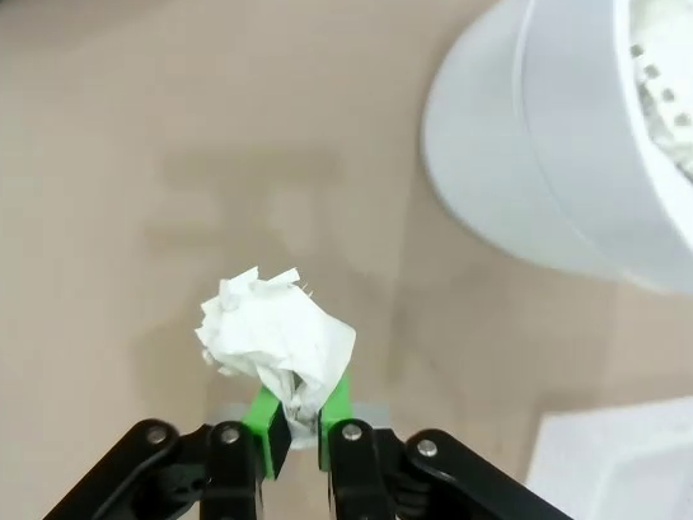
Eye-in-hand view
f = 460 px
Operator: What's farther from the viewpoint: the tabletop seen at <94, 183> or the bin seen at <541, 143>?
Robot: The tabletop.
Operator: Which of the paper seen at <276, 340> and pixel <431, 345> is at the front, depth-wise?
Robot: The paper seen at <276, 340>.
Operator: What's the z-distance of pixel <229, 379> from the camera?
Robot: Approximately 210 mm.
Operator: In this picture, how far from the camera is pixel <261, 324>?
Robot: Approximately 118 mm.
